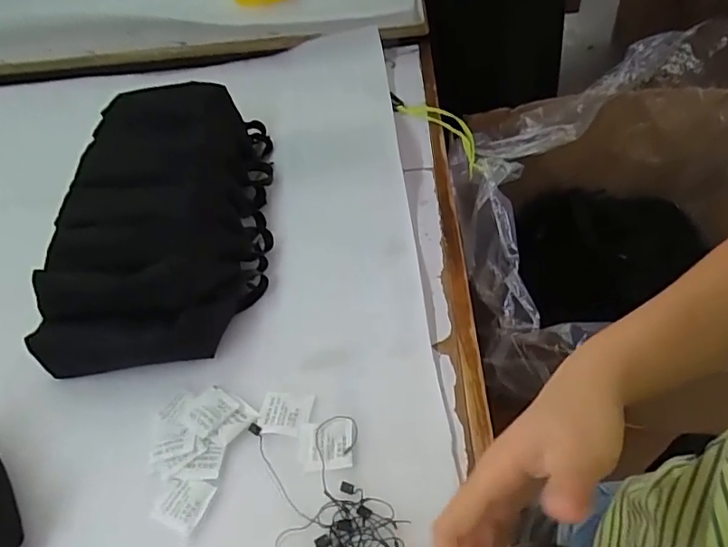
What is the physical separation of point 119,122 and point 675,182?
1.095 meters

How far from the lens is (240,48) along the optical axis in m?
0.878

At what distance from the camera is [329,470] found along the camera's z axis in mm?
420

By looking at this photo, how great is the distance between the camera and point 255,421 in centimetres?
45.2

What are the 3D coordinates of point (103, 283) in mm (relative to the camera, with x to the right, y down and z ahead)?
(-236, 9, 491)

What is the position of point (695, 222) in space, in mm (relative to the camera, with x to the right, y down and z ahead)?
(749, -115, 1223)

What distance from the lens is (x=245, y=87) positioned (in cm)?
84.4

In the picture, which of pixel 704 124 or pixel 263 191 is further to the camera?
pixel 704 124

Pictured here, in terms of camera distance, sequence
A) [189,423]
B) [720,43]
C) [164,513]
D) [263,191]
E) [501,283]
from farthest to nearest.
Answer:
[720,43], [501,283], [263,191], [189,423], [164,513]

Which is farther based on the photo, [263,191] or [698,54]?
[698,54]

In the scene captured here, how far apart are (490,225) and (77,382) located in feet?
1.701

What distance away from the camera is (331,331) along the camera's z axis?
51.0 centimetres

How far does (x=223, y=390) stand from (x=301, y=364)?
0.071m

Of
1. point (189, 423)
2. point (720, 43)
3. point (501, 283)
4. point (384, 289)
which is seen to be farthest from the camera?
point (720, 43)

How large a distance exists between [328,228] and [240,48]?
0.442 m

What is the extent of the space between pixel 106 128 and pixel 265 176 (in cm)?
19.5

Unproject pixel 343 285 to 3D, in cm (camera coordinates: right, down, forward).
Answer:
(-2.0, 1.2, 54.4)

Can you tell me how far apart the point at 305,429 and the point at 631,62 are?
3.130 feet

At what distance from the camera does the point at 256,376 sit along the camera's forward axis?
18.80 inches

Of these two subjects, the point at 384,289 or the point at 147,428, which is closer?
the point at 147,428

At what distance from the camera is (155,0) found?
3.556 feet

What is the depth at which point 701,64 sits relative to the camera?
3.400 ft

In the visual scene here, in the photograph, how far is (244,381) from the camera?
0.476 m
